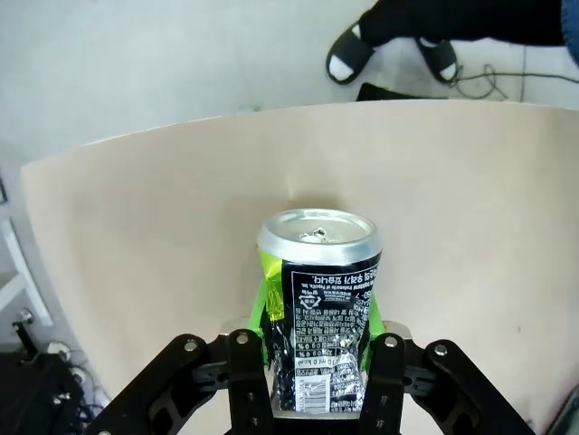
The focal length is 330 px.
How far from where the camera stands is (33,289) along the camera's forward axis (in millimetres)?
1061

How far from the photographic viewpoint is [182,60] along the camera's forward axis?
33.66 inches

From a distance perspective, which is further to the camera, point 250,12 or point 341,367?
point 250,12

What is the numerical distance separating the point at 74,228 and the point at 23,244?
49.84 inches

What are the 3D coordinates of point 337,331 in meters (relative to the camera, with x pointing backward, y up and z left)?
(-0.116, -0.040, -0.018)

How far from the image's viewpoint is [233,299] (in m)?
0.174

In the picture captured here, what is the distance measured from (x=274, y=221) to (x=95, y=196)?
9.7cm

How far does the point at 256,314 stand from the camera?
0.124 metres

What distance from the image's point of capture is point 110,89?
0.857 metres

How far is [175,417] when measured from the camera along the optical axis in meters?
0.090

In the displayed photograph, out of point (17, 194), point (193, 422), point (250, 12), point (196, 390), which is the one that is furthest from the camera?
point (17, 194)

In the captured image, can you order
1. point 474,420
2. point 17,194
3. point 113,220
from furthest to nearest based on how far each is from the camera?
1. point 17,194
2. point 113,220
3. point 474,420

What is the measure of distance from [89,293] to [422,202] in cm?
19.7

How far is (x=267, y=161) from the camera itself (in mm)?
153

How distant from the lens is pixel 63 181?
0.143 m

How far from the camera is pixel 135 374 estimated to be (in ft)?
0.610

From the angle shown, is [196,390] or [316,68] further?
[316,68]

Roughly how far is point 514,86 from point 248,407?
1.402 m

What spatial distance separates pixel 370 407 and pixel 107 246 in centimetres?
14.8

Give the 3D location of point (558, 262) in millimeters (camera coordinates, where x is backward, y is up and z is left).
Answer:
(-196, -32, -213)

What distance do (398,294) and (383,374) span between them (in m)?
0.100

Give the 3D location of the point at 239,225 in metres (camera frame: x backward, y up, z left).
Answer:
(-0.161, -0.001, 0.025)

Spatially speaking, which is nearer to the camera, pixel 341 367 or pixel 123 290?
pixel 341 367
